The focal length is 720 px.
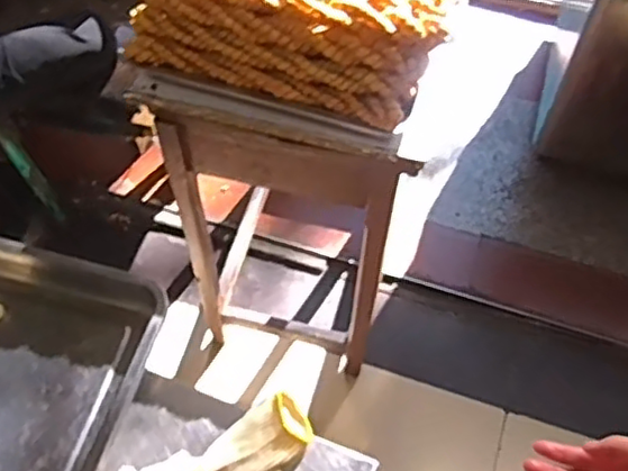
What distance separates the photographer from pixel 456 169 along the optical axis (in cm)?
181.2

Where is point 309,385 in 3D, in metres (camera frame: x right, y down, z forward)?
(-0.011, 0.309, 1.478)

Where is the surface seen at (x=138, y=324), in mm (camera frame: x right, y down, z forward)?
(-215, 109, 869)

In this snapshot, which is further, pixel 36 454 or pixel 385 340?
pixel 385 340

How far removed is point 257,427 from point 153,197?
0.977m

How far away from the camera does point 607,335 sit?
5.515ft

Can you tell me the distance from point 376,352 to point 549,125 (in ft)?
2.309

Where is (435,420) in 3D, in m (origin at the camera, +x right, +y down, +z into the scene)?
(0.250, 0.386, 1.492)

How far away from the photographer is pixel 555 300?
1.691m

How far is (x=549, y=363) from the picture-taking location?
1615 millimetres

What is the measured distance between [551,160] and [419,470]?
0.845m

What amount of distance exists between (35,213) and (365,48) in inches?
38.98

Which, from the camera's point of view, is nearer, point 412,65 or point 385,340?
point 412,65

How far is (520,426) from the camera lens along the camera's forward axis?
146.8 centimetres

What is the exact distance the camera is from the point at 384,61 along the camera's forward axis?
32.49 inches

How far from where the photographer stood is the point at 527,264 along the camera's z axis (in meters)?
1.715

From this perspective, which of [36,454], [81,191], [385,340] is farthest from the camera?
[81,191]

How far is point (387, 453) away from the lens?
4.824 feet

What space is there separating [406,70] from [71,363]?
52.0 centimetres

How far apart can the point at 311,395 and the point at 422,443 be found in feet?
0.823

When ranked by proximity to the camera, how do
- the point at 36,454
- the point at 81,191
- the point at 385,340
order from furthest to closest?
the point at 81,191 > the point at 385,340 > the point at 36,454

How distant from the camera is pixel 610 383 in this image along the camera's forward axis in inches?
63.20
